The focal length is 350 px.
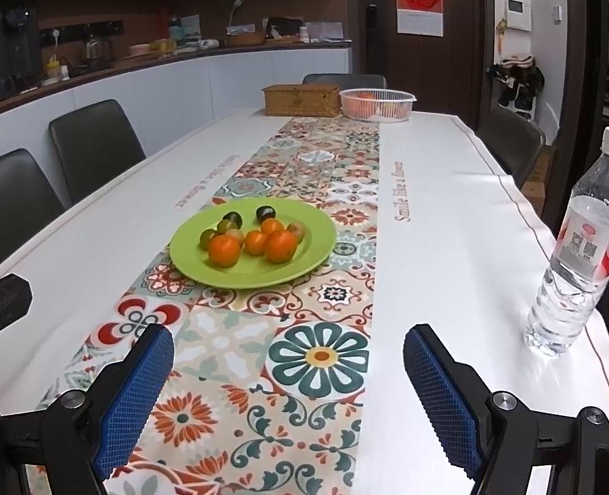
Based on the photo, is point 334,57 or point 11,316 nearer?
point 11,316

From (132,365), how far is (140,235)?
0.477 metres

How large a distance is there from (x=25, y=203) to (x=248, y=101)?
64.15 inches

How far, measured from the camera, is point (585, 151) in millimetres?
1484

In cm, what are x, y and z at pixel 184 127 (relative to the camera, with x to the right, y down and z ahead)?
(-66.5, -66.8, 181.2)

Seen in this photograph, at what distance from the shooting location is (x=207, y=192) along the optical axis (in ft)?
2.092

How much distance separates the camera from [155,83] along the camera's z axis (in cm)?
149.6

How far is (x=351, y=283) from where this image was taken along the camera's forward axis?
16.04 inches

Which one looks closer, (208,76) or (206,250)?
(206,250)

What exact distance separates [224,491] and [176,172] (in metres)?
0.679

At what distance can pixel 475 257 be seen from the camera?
0.438 m

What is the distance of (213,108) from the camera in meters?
2.109

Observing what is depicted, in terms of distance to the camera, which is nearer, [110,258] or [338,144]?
[110,258]

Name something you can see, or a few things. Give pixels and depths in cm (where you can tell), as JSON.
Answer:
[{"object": "white basket", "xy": [377, 104], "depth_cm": 104.8}, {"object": "green plate", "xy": [191, 261], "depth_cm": 42.5}, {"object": "wicker box", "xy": [301, 101], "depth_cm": 113.1}, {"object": "clear water bottle", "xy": [582, 247]}]

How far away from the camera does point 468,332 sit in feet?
1.084

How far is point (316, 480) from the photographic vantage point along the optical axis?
0.215 m

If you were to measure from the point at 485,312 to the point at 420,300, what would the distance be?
7.8 cm

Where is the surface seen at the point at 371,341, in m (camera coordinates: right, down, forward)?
(0.065, 0.091, 0.330)
